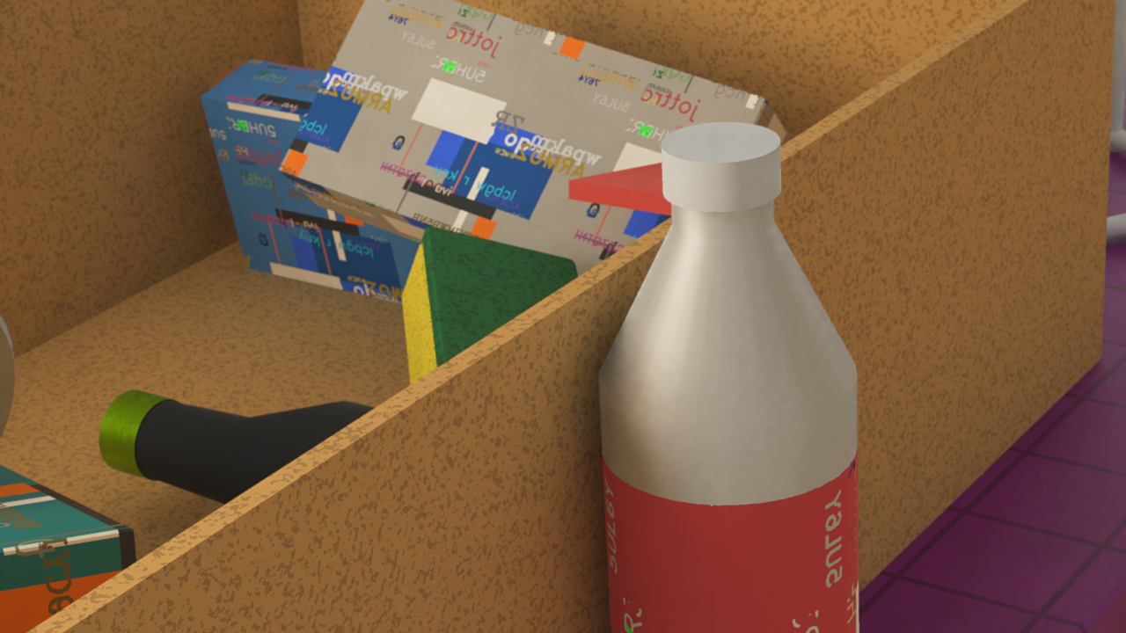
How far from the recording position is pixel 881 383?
2.702 feet

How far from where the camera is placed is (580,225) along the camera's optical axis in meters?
0.923

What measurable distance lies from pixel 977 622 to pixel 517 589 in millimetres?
222

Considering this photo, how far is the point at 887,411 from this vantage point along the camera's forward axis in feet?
2.727

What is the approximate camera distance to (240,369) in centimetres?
102.2

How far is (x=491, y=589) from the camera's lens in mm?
644

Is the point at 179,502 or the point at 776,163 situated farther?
the point at 179,502

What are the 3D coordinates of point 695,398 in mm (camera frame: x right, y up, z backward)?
(33, -21, -628)

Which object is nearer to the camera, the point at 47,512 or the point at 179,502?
the point at 47,512

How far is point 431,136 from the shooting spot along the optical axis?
3.145ft

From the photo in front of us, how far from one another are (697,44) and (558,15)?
6.9 centimetres

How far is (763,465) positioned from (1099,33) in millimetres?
363

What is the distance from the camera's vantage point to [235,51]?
112.6 cm

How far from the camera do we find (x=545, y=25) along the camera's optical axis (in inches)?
42.55

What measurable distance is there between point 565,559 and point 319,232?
433 millimetres

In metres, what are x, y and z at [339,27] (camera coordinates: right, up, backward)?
(-0.102, 0.132, -1.147)

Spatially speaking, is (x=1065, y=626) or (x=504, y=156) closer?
(x=1065, y=626)
